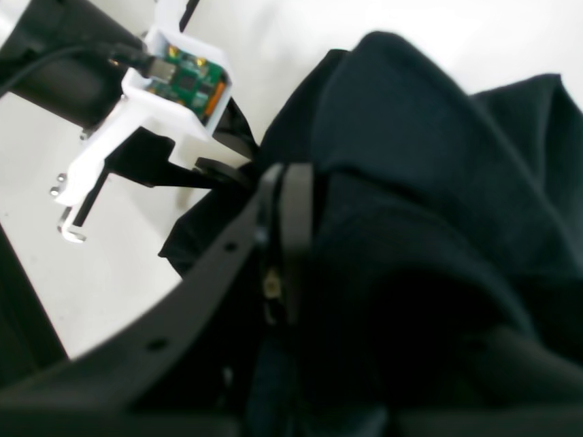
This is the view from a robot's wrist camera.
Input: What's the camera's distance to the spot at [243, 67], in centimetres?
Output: About 29.6 centimetres.
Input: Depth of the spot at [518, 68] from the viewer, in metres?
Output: About 0.243 metres.
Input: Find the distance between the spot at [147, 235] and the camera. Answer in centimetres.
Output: About 29.7 centimetres.
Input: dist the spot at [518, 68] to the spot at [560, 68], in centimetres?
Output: About 2.6 centimetres.
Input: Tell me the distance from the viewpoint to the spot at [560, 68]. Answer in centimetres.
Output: About 23.6 centimetres.
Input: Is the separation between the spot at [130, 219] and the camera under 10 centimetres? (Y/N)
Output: N.
